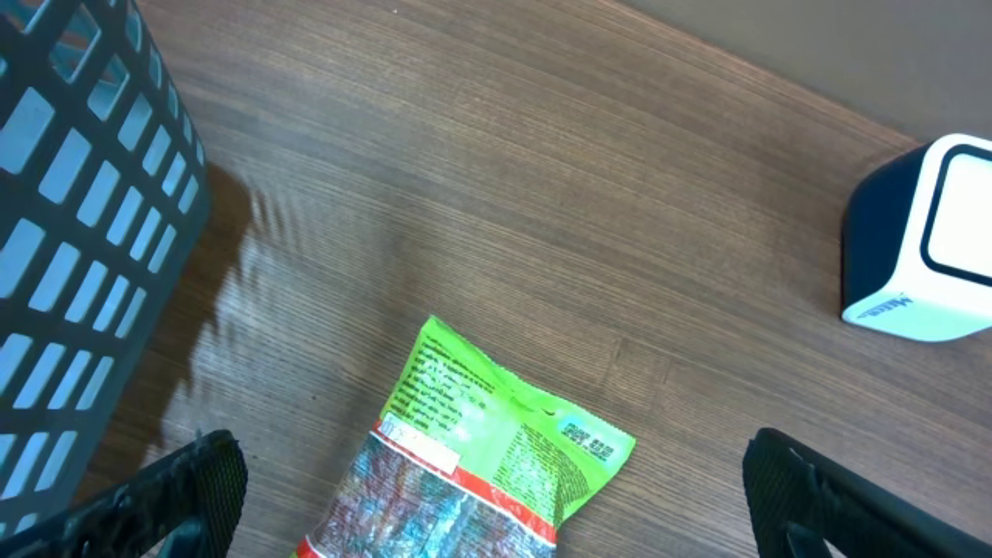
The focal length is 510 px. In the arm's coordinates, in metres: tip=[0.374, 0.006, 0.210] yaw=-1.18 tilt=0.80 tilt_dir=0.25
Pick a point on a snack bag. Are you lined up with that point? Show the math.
Snack bag: pixel (482, 464)
Where the gripper would land, going straight down: (443, 455)
Error right in the picture: about 0.022 m
Error up in the picture: about -0.005 m
Picture right, in the arm's axes = (cos(yaw), sin(yaw)) = (cos(-1.18), sin(-1.18)) = (0.381, -0.925)
Picture up, in the arm's axes = (-sin(yaw), cos(yaw)) = (0.925, 0.381)
Move = error right * picture right + error up * picture up = 0.022 * (0.381, -0.925) + (-0.005) * (0.925, 0.381) = (0.004, -0.022) m
Target = tip + move = (0.374, 0.006) + (0.004, -0.022) = (0.378, -0.016) m
Length of the move = sqrt(0.004^2 + (-0.022)^2) = 0.022 m
Lined up (within 0.02 m)? 0.022 >= 0.02, so no
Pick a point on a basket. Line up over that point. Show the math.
Basket: pixel (78, 233)
Where the gripper would land, going straight down: (443, 455)
Error right in the picture: about -0.150 m
Error up in the picture: about 0.080 m
Picture right, in the arm's axes = (cos(yaw), sin(yaw)) = (cos(-1.18), sin(-1.18)) = (0.381, -0.925)
Picture up, in the arm's axes = (-sin(yaw), cos(yaw)) = (0.925, 0.381)
Move = error right * picture right + error up * picture up = -0.150 * (0.381, -0.925) + 0.080 * (0.925, 0.381) = (0.017, 0.169) m
Target = tip + move = (0.374, 0.006) + (0.017, 0.169) = (0.391, 0.175) m
Length of the move = sqrt(0.017^2 + 0.169^2) = 0.170 m
Lined up already (within 0.02 m)? 0.170 >= 0.02, so no
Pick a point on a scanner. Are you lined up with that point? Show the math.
Scanner: pixel (923, 241)
Where the gripper would land, going straight down: (443, 455)
Error right in the picture: about 0.303 m
Error up in the picture: about 0.132 m
Picture right, in the arm's axes = (cos(yaw), sin(yaw)) = (cos(-1.18), sin(-1.18)) = (0.381, -0.925)
Picture up, in the arm's axes = (-sin(yaw), cos(yaw)) = (0.925, 0.381)
Move = error right * picture right + error up * picture up = 0.303 * (0.381, -0.925) + 0.132 * (0.925, 0.381) = (0.238, -0.230) m
Target = tip + move = (0.374, 0.006) + (0.238, -0.230) = (0.612, -0.224) m
Length of the move = sqrt(0.238^2 + (-0.230)^2) = 0.331 m
Lined up (within 0.02 m)? 0.331 >= 0.02, so no
